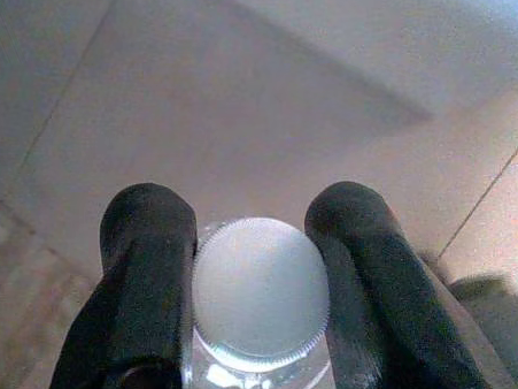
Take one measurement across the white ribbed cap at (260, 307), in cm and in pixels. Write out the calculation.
Actual span ≈ 2.7 cm
Edges: (260, 218), (260, 366)
Span in pixels = 366 − 218 = 148 px
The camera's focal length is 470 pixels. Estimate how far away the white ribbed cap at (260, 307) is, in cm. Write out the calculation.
Distance = focal length × actual span ÷ span in pixels = 470 × 2.7 ÷ 148 = 8.6 cm
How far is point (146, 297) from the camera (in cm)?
6.6
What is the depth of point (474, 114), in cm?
61.8
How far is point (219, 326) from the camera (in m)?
0.081
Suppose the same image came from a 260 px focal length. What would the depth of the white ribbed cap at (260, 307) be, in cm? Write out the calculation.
Distance = focal length × actual span ÷ span in pixels = 260 × 2.7 ÷ 148 = 4.7 cm
